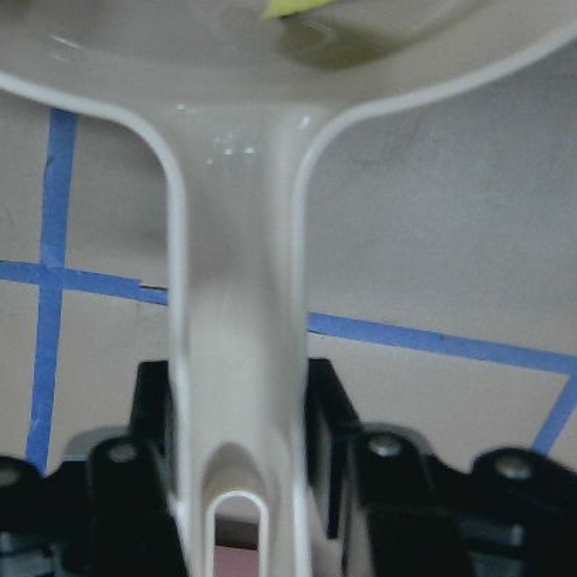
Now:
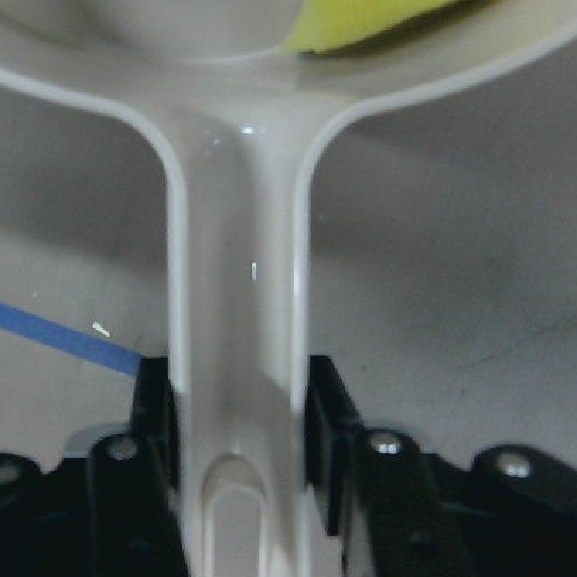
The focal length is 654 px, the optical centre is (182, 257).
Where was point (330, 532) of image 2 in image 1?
on the gripper
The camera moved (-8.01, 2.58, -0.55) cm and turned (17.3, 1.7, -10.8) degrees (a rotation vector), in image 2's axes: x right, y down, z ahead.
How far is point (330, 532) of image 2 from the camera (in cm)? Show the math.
Match in image 1: it moves with the camera, so can't triangulate
Estimated depth ~ 12.2 cm
